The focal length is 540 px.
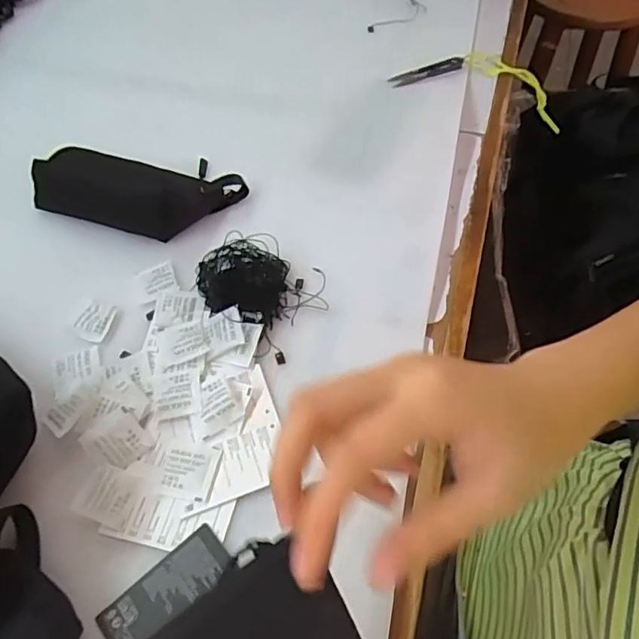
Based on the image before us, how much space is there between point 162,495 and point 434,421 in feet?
0.880

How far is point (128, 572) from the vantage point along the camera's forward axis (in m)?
0.368

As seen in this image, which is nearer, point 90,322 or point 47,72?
point 90,322

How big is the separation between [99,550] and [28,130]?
1.890ft

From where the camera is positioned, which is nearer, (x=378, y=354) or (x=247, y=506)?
(x=247, y=506)

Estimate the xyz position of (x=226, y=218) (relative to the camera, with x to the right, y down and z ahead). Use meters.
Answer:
(-0.093, -0.101, 0.538)

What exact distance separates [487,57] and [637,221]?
30.6 centimetres

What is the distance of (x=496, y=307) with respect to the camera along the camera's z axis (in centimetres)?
66.6

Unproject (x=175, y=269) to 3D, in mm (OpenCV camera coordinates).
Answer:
(-134, -47, 505)

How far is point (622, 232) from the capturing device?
74.8cm

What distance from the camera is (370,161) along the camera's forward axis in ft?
2.023

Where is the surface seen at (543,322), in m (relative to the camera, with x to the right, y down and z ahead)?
(0.316, 0.004, 0.762)

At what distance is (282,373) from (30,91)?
0.566 metres

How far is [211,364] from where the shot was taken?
45.3 cm

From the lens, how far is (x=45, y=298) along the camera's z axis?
1.668ft

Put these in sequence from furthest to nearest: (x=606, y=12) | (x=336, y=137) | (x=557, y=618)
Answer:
(x=606, y=12), (x=336, y=137), (x=557, y=618)

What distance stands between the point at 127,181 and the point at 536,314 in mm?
563

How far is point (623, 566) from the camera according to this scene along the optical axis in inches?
10.67

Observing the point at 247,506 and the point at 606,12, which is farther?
the point at 606,12

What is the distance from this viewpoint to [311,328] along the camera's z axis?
0.468 metres

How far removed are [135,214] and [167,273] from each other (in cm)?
7.6

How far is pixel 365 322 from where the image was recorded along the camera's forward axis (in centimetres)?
46.8

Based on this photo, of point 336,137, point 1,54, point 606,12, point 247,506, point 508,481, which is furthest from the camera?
point 606,12
